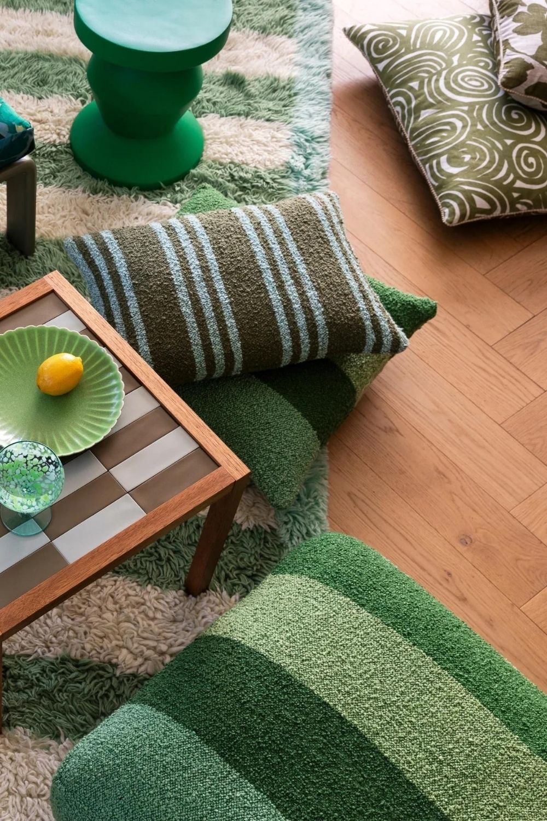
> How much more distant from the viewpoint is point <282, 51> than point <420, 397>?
0.50 metres
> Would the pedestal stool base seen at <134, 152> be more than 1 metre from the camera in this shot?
yep
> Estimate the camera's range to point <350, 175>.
2.99 metres
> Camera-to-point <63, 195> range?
2.78 metres
